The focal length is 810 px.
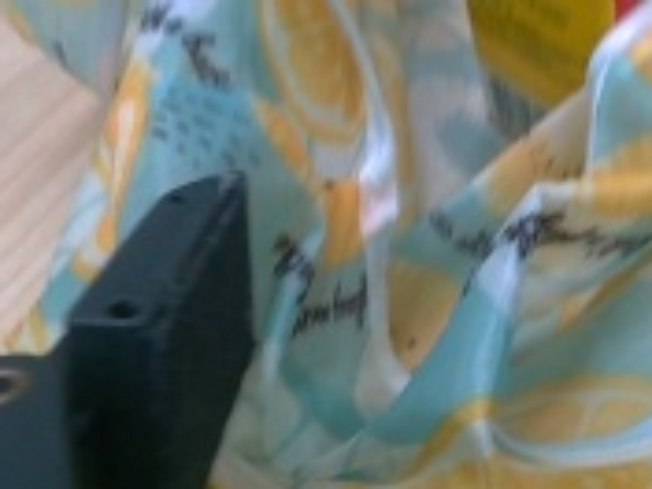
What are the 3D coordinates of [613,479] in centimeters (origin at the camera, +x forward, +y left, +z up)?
(10.2, -3.7, -3.0)

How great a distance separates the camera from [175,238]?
0.284ft

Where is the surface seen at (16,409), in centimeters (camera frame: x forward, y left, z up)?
(6.6, 2.4, -1.3)

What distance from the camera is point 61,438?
0.203 ft

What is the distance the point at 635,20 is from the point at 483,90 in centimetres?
8.3

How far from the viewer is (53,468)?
59mm

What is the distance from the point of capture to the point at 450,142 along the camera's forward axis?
7.72 inches

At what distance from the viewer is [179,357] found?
7.6 centimetres

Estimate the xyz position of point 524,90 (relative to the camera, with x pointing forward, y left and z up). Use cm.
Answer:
(17.0, -4.3, 3.4)

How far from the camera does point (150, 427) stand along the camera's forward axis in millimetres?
74

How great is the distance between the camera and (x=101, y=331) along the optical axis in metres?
0.072

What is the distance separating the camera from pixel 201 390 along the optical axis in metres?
0.083

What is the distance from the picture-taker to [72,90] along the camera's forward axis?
251 millimetres
